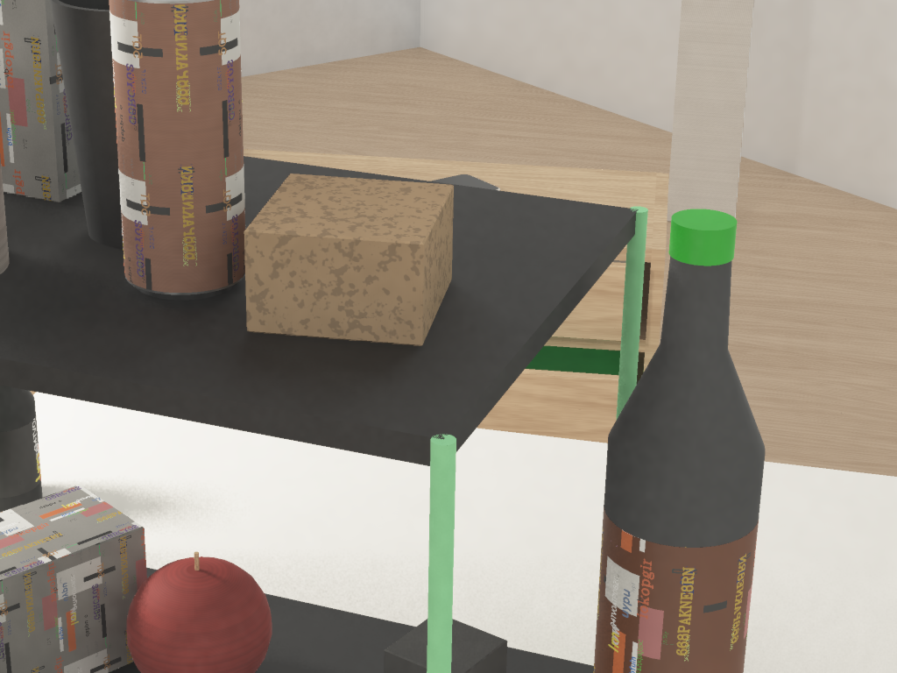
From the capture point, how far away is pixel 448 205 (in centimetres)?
75.9

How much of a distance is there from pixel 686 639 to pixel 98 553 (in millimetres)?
315

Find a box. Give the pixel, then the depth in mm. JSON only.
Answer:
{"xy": [349, 258], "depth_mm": 708}

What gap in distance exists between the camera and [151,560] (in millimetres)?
1109

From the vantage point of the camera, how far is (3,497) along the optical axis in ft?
3.77

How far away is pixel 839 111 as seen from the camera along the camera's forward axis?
371.0cm

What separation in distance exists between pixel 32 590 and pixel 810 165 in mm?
3095

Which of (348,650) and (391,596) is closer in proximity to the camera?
(348,650)

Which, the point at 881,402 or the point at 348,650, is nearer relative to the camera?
the point at 348,650

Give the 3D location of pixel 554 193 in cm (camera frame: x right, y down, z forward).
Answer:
(12.1, -16.4, 202.8)

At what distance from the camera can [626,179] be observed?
2080mm

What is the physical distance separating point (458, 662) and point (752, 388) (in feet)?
6.48

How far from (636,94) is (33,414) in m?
3.19

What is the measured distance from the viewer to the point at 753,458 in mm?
837

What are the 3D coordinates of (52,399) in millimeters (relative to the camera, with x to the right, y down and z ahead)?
(-296, 47, 1322)

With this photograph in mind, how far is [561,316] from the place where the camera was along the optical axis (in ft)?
2.53

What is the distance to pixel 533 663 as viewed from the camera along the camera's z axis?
991 mm

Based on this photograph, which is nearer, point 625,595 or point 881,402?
point 625,595
